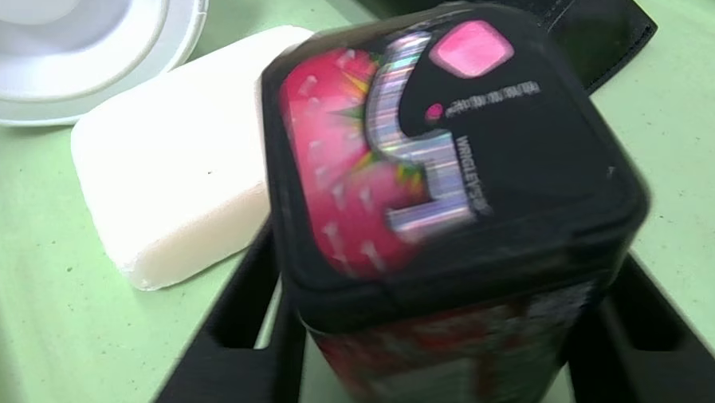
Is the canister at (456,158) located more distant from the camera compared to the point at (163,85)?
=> no
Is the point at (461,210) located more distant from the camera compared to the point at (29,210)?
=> no
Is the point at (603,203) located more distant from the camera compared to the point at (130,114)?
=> no
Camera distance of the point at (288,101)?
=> around 0.084 meters
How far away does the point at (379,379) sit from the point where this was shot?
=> around 0.088 meters
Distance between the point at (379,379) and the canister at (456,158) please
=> around 0.040 meters
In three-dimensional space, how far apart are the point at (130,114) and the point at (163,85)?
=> around 0.013 meters
